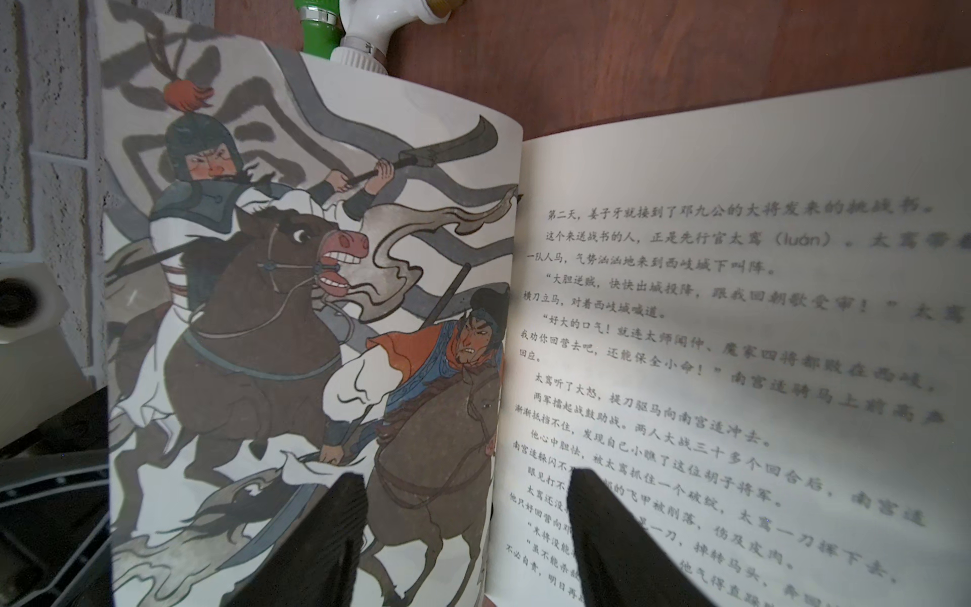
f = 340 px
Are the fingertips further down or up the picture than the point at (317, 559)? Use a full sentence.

The fingertips are further up in the picture.

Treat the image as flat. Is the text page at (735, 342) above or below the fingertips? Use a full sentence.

The text page at (735, 342) appears above the fingertips in the image.

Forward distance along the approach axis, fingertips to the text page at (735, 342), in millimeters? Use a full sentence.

Depth-wise, along the approach, the text page at (735, 342) lies in front of the fingers by 41 millimeters.

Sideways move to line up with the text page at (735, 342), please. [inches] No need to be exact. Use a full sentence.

Seen from the wrist camera, the text page at (735, 342) is offset from the fingertips by 4 inches to the right.

